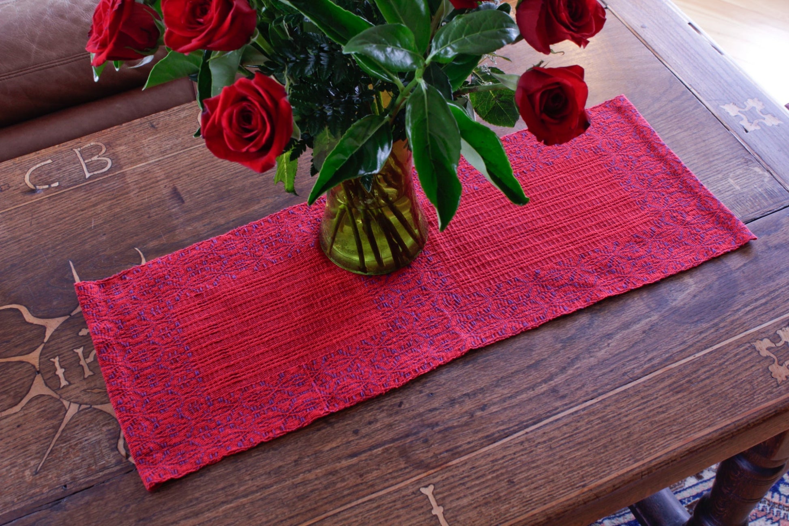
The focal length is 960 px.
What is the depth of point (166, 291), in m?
1.178
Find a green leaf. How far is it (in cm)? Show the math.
Position in the image: (434, 149)
Endpoints: (421, 82), (445, 227)
Apparent size = sqrt((445 - 421)^2 + (227 - 82)^2) = 147 px
Real size: about 13.6 cm
Depth = focal length * real size / apparent size = 960 * 13.6 / 147 = 88.8 cm
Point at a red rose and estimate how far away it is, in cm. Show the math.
Position in the image: (248, 122)
Endpoints: (213, 153), (284, 91)
Apparent size = sqrt((284 - 213)^2 + (153 - 91)^2) = 94 px
Real size: about 8.4 cm
Depth = focal length * real size / apparent size = 960 * 8.4 / 94 = 85.8 cm
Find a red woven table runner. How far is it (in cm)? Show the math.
Position in the image: (383, 333)
Endpoints: (109, 390), (701, 186)
Apparent size = sqrt((701 - 109)^2 + (390 - 186)^2) = 626 px
Real size: about 76.3 cm
Depth = focal length * real size / apparent size = 960 * 76.3 / 626 = 117.0 cm
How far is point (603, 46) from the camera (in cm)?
142.3
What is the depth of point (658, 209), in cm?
123.1
